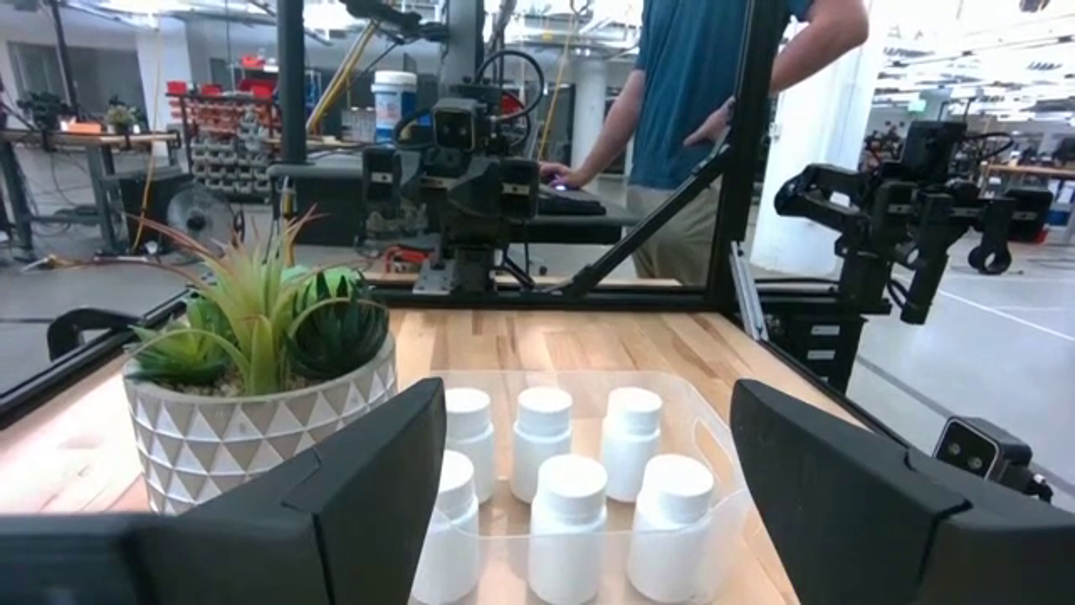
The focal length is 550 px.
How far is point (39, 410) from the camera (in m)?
0.45
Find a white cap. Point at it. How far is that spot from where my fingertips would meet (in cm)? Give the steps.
Where the fingertips would meet: pixel (592, 403), depth: about 11.0 cm
White cap: pixel (573, 478), depth: about 29.6 cm
Ahead = object depth - fingertip depth = 29.6 - 11.0 = 18.6 cm
Right of the fingertips: about 0.7 cm
Down from the fingertips: about 7.3 cm
Distance = sqrt(ahead^2 + right^2 + down^2) = sqrt(18.6^2 + 0.7^2 + 7.3^2) = 20.0 cm
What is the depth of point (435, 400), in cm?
9.6
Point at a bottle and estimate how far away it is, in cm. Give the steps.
Position in the image: (632, 419)
Edges: (624, 501), (635, 389)
Apparent size = sqrt((635 - 624)^2 + (501 - 389)^2) = 113 px
Actual size: about 8.0 cm
Distance = focal length * actual size / apparent size = 550 * 8.0 / 113 = 38.9 cm
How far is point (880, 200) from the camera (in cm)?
73.6
